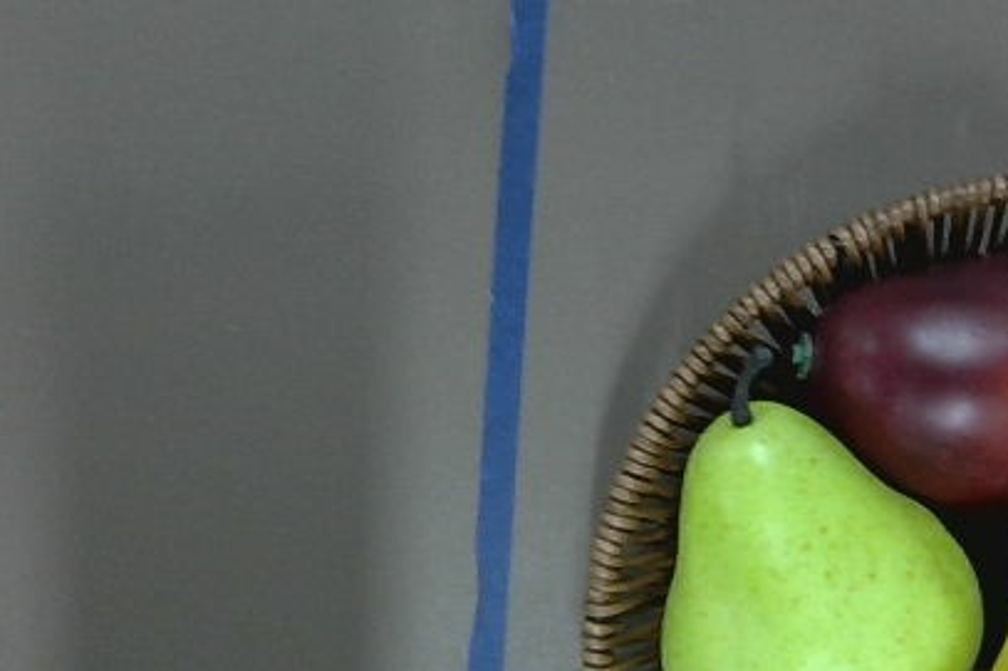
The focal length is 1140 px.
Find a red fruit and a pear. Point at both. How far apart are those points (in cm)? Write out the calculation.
Red fruit: at (934, 367), depth ≈ 25.5 cm
Pear: at (823, 597), depth ≈ 24.4 cm
Gap in the image plane ≈ 5.6 cm
Depth gap = 25.5 - 24.4 = 1.1 cm
Total distance = sqrt(gap in the image plane^2 + depth gap^2) = sqrt(5.6^2 + 1.1^2) = 5.7 cm
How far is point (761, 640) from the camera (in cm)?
24.6
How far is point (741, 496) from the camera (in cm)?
24.8
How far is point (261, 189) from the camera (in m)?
0.306
